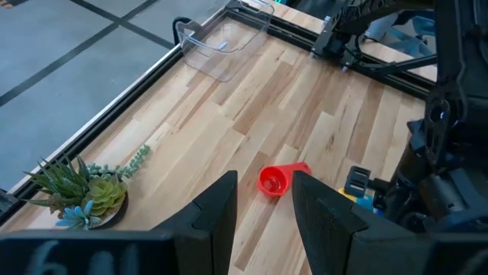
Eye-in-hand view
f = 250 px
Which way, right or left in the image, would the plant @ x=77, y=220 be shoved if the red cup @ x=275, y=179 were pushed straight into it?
left
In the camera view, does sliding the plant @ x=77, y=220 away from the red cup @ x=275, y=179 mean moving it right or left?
left
